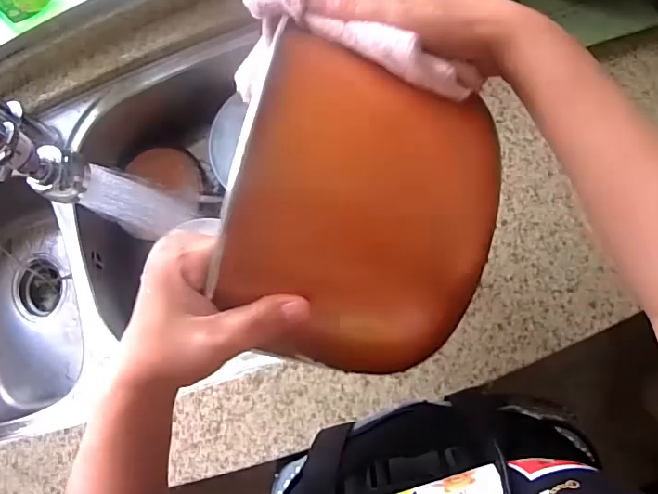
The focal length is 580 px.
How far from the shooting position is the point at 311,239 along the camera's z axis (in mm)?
290

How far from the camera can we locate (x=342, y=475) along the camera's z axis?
420 millimetres

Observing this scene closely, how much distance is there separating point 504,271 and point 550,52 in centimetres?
35.8

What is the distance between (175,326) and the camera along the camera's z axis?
0.286 metres

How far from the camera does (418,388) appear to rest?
1.976 ft

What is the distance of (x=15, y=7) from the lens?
0.614 meters

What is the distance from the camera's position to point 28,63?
699 mm

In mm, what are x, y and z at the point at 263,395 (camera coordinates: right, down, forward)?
(-72, 164, 614)

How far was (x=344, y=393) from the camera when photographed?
60.9 cm

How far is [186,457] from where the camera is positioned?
60.7 cm

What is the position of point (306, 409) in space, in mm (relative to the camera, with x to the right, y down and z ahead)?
(-25, 178, 610)

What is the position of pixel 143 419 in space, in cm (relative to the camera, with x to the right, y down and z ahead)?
(-10.8, 10.2, 31.3)

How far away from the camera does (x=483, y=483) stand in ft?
0.925
